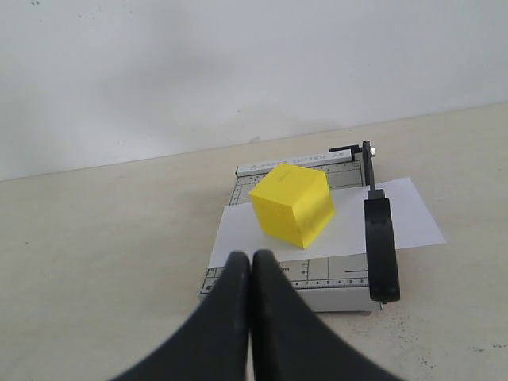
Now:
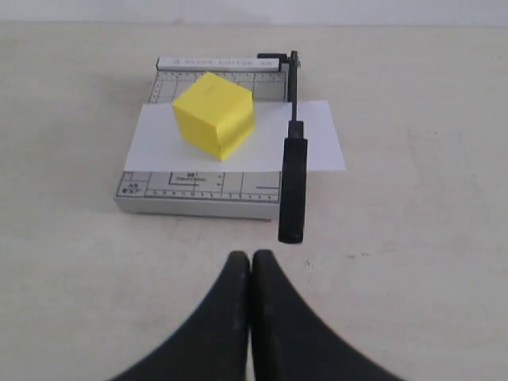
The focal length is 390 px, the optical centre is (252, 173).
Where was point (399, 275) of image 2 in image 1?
out of view
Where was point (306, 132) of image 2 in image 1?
[394, 214]
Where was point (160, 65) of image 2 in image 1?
[239, 172]
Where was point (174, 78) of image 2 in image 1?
[252, 181]
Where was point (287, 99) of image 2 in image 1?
[365, 183]
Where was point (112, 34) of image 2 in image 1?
[198, 160]
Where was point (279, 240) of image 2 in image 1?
[374, 300]
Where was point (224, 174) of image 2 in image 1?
[308, 261]
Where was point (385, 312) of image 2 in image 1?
out of view
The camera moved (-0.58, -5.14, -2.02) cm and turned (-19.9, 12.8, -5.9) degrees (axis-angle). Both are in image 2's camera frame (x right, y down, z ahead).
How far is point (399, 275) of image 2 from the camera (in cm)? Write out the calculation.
Same point in image 1: out of view, so can't triangulate
Depth by eye ≈ 38.0 cm
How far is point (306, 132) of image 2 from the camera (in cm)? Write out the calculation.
Same point in image 1: (394, 214)
Lens distortion: small
Without the rotation = (394, 214) rotated by (19.9, -12.8, 5.9) degrees = (305, 87)
Parallax in y = 87 - 132 = -45 px
Pixels from centre = 87 - 173 = -86 px
Depth = (focal length · move down - pixels from centre · move ahead) / parallax = (390 · (-5.14) - (-86) · (-2.02)) / (-45) = (-2004.6 - 173.72) / (-45) = -2178.32 / (-45) = 48.4 cm
